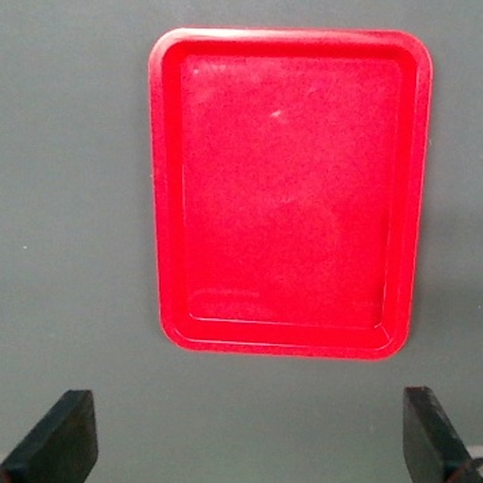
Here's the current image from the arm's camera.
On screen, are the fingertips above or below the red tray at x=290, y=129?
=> below
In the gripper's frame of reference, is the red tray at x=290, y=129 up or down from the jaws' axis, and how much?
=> up 12.4 cm
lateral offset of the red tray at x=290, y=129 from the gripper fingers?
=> right 1.6 cm
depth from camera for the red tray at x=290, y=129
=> 53.1 cm
